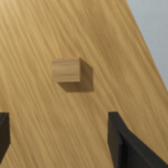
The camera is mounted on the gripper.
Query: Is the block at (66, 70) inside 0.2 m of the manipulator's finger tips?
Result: yes
